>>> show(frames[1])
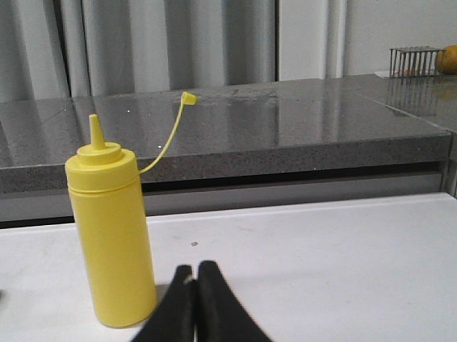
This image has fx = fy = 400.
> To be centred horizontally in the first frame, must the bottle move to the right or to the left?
Right.
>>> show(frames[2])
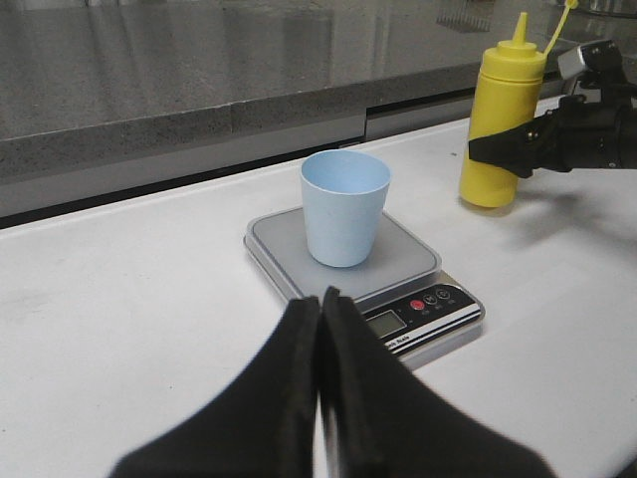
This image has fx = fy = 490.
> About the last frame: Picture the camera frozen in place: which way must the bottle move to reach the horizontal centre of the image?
Left.
